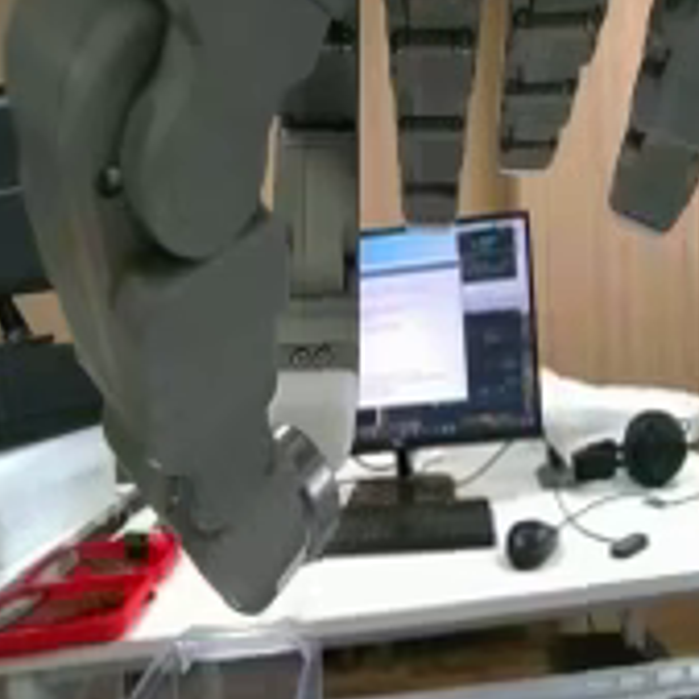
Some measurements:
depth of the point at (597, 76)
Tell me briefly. The distance from the camera to the point at (597, 76) is 97.7 in.
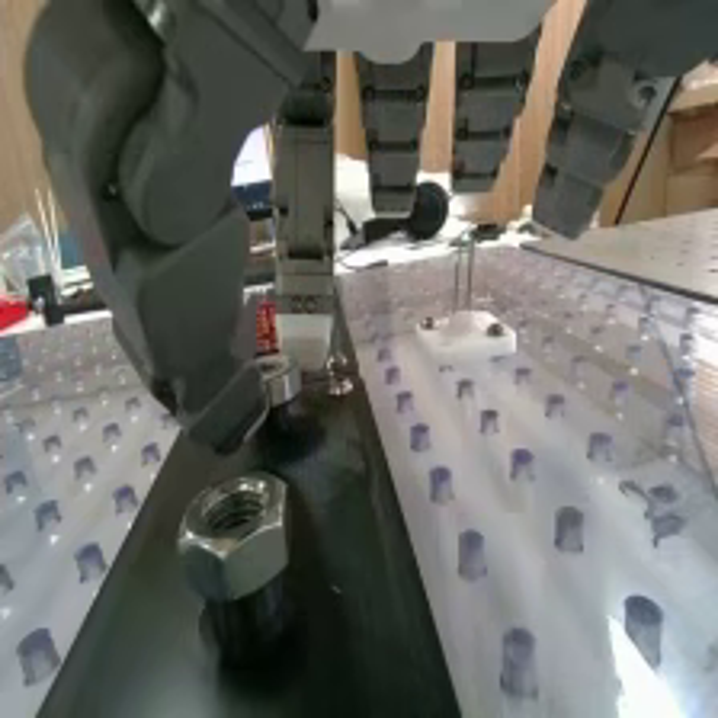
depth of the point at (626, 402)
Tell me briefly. The distance from the camera to the point at (626, 402) is 5.8 in.
